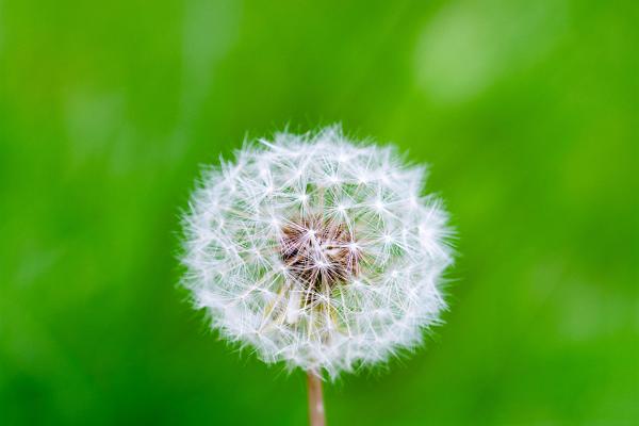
1. Measured side to side, is the fluffy sphere larger than 100 millimeters? Format: JSON
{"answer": false}
2. Tell me the width of the brown center at (x=320, y=252) in the real world. [millimetres] Format: JSON
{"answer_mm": 14}
3. Give me the range from the camera to the brown center at (x=320, y=252). [millimetres] Format: JSON
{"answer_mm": 153}
